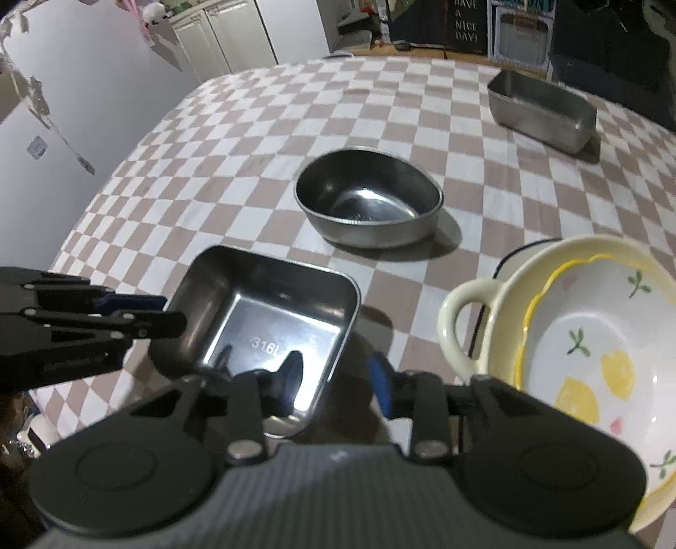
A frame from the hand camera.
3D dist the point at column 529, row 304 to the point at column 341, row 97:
37.3 cm
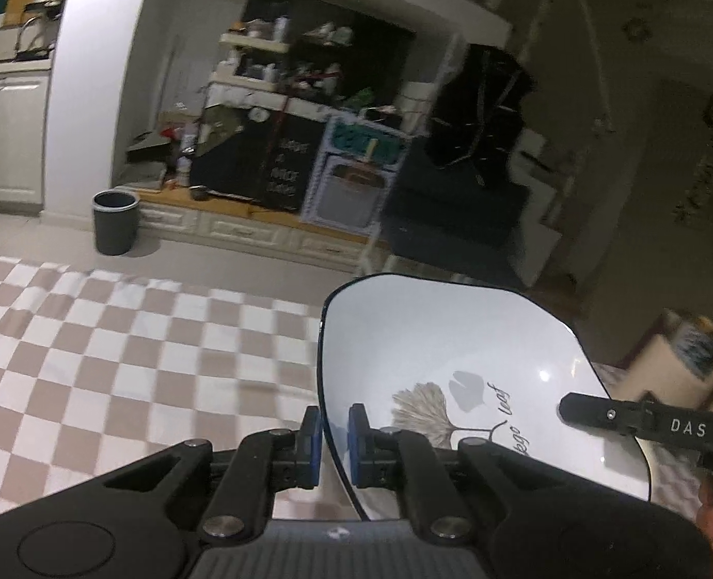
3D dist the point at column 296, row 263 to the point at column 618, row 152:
231.1 cm
